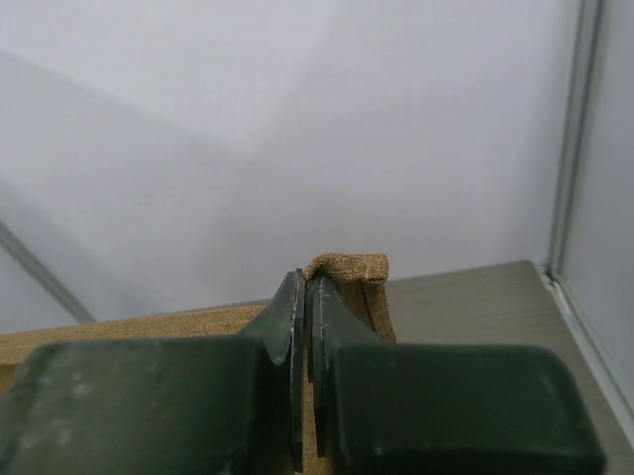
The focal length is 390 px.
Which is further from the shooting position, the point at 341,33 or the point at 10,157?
the point at 10,157

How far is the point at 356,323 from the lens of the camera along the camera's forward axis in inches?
3.69

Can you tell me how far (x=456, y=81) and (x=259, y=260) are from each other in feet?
1.803

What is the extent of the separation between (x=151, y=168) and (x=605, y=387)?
882 millimetres

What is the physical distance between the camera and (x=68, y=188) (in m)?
0.799

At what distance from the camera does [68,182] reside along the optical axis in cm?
78.9

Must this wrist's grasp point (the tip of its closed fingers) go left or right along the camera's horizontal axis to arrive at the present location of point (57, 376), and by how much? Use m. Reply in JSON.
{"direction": "left", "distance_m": 0.019}

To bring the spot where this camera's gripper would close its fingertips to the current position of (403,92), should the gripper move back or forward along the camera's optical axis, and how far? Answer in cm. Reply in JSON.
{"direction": "forward", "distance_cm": 47.9}

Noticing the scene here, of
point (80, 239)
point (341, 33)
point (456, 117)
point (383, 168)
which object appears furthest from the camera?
point (80, 239)

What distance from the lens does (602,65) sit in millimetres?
531

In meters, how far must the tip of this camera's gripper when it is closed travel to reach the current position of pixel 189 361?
0.117

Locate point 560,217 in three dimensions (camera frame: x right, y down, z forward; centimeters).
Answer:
(46.2, -3.8, 73.6)

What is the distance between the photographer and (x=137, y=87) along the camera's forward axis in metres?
0.649

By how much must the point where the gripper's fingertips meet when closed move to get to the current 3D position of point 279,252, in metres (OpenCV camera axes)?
(-0.085, 0.018, 0.732)

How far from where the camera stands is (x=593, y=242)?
0.650 metres

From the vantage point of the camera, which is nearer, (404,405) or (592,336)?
(404,405)

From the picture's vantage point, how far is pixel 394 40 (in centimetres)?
57.8

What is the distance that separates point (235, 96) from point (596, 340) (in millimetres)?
754

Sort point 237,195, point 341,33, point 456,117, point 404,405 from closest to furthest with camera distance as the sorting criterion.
point 404,405 → point 341,33 → point 456,117 → point 237,195

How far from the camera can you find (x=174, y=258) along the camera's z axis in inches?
36.05

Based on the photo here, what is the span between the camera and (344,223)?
0.816 m

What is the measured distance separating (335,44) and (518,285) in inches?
23.51

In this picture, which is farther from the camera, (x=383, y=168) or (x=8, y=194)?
(x=8, y=194)

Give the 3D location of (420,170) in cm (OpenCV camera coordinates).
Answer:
(19.0, -12.4, 72.2)

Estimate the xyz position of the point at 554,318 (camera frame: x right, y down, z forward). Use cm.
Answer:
(44.5, 15.3, 72.6)

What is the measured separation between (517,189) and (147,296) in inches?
35.79

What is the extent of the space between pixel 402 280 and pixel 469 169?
30.7cm
